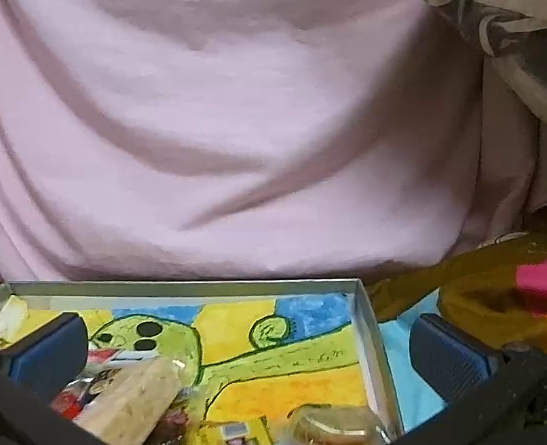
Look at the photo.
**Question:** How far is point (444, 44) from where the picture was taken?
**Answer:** ~51.4 cm

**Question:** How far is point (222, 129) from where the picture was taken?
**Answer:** ~49.1 cm

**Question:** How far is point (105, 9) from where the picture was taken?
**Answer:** ~49.4 cm

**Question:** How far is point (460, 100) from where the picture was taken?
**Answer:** ~53.1 cm

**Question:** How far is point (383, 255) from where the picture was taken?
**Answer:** ~47.2 cm

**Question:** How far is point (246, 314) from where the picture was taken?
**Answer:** ~44.9 cm

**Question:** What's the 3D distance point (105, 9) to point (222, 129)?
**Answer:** ~19.3 cm

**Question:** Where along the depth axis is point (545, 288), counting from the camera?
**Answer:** ~31.6 cm

